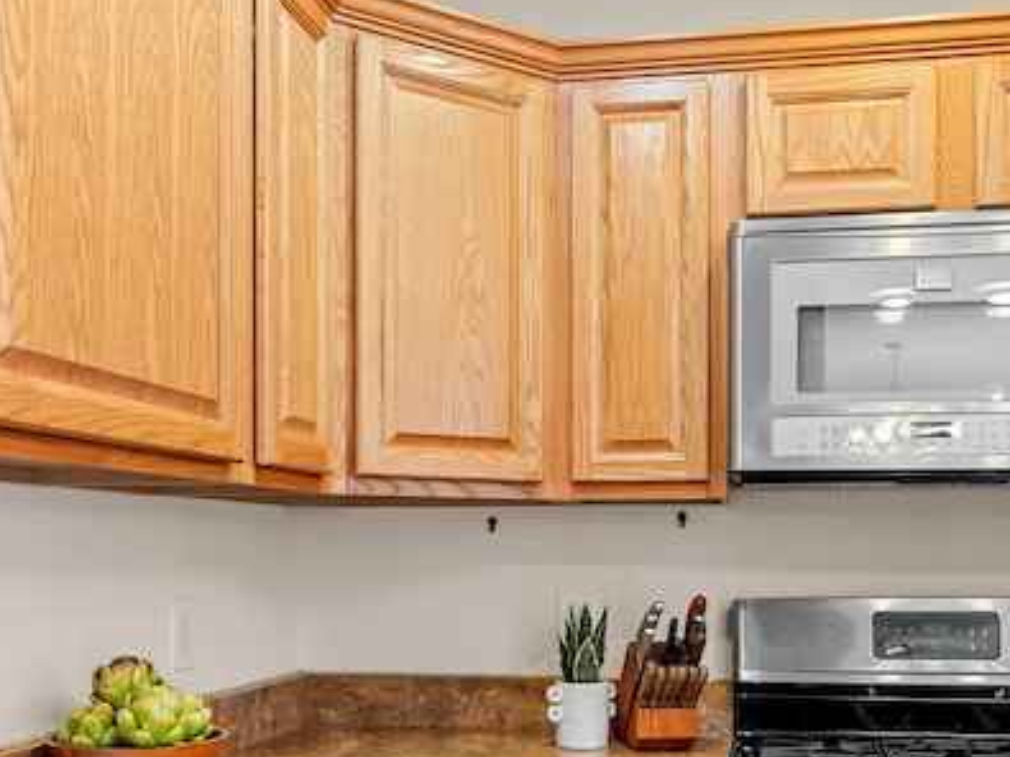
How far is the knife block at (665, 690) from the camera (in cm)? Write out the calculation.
Opposite edges: (634, 643), (634, 750)
Actual size ≈ 19.7 cm
Size in pixels = 750 - 643 = 107 px
Focal length ≈ 1160 px
Distance from the camera = focal length × actual size / size in pixels = 1160 × 19.7 / 107 = 213.6 cm
